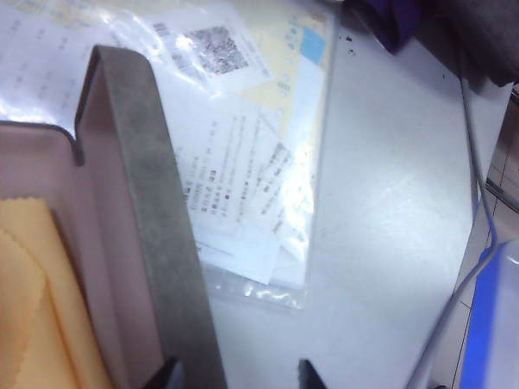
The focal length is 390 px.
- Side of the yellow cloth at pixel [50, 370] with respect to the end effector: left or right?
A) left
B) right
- A
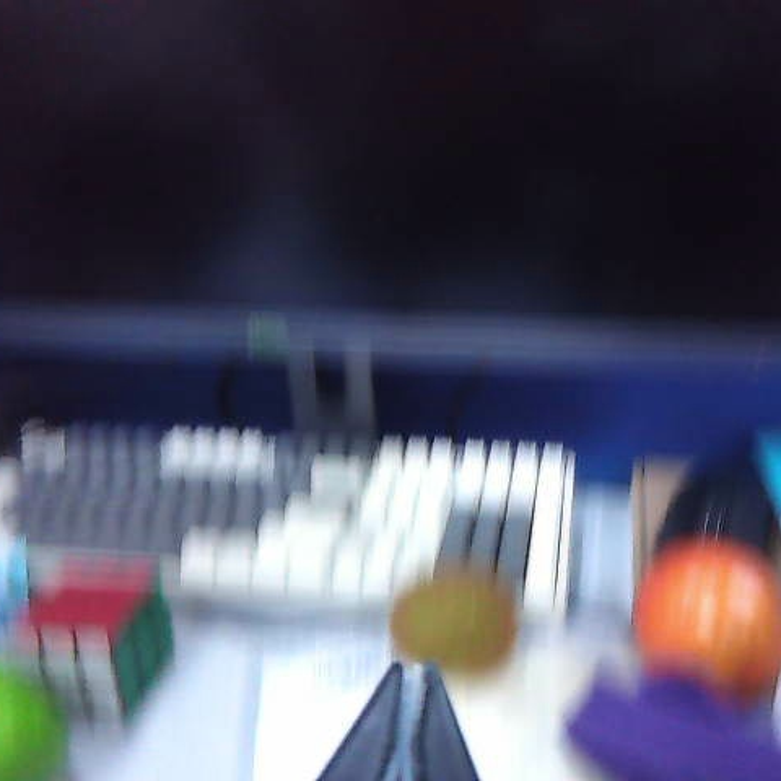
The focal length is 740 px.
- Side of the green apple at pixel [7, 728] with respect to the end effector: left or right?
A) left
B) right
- A
